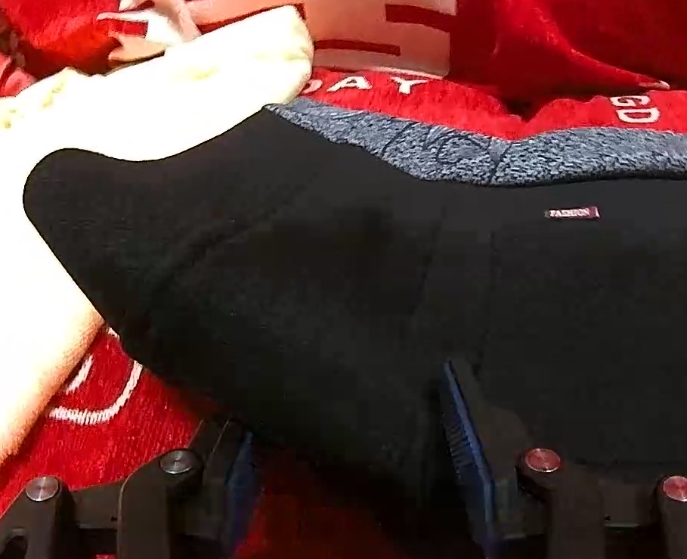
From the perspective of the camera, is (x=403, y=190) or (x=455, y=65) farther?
(x=455, y=65)

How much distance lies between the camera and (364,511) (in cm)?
11.6

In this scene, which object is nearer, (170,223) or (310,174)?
(170,223)

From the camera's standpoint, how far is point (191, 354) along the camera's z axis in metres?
0.10

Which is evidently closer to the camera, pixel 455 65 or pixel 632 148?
pixel 632 148

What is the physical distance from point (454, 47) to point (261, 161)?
256mm

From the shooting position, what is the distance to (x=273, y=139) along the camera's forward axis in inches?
6.80

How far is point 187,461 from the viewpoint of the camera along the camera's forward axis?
0.08 meters

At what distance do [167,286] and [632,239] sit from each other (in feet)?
0.48

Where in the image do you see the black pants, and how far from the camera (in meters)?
(584, 310), 0.125 meters

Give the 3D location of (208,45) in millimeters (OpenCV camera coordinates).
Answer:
(-96, -161, 287)

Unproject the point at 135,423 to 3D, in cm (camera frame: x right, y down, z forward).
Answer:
(-6.7, 4.7, 13.5)

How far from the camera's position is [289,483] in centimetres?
12.2

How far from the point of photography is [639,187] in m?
0.16

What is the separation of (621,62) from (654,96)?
1.49 inches

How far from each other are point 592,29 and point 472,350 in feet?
0.98

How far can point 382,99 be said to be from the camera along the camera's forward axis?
1.003ft

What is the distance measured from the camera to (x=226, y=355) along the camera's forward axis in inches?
3.97
